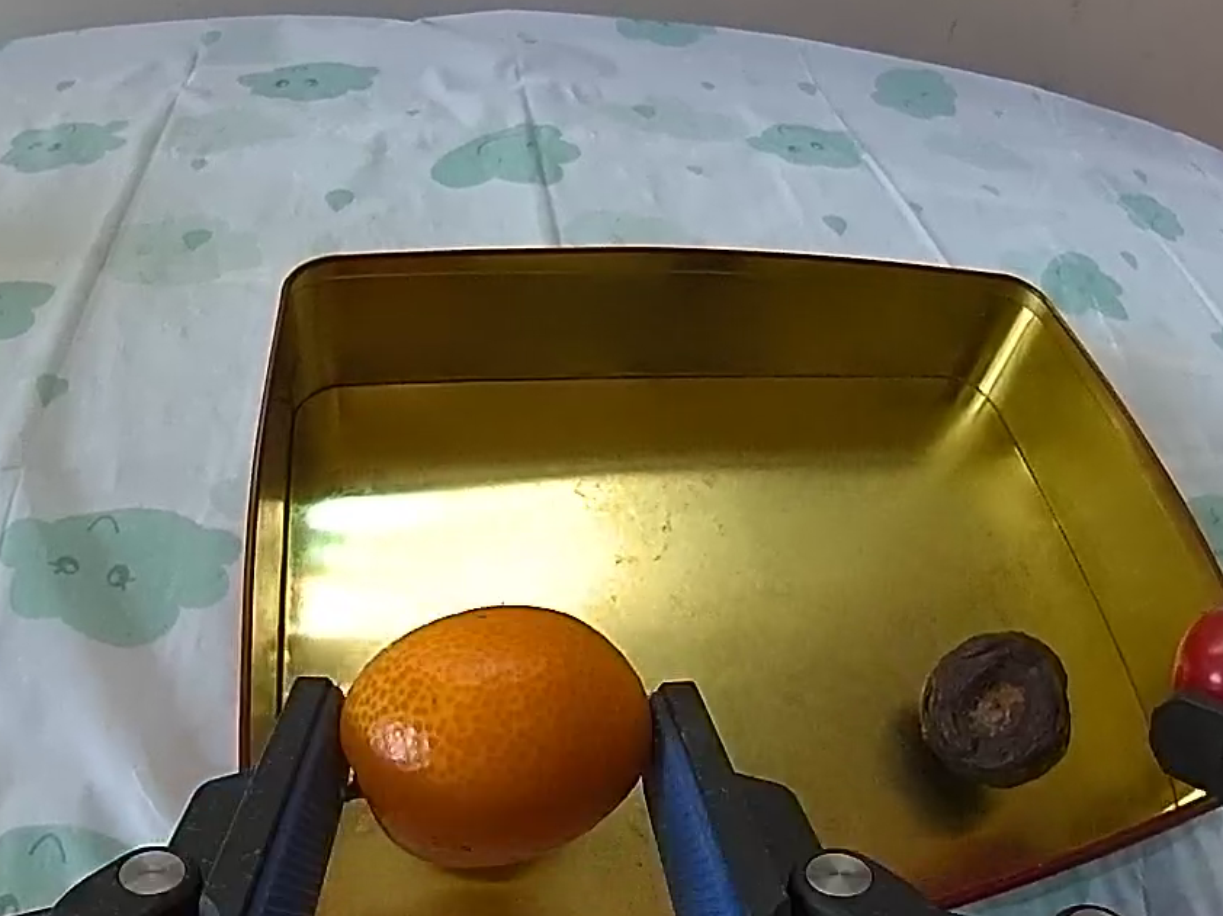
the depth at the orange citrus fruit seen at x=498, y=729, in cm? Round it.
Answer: Around 10 cm.
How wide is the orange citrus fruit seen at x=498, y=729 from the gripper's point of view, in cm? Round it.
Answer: Something like 4 cm.
